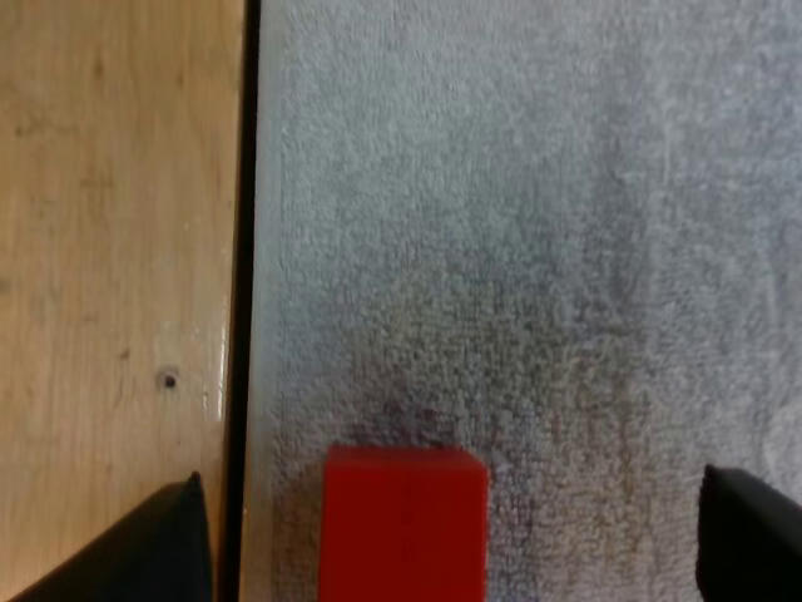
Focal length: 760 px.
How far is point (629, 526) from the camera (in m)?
0.212
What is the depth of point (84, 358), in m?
0.198
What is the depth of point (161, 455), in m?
0.198
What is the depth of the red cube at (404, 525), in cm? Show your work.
Physical size ≈ 3.3 cm
Edge pixels: (322, 524), (485, 527)
Size in pixels = sqrt((485 - 322)^2 + (527 - 524)^2) = 163 px
Depth = focal length * physical size / size in pixels = 760 * 3.3 / 163 = 15.4 cm
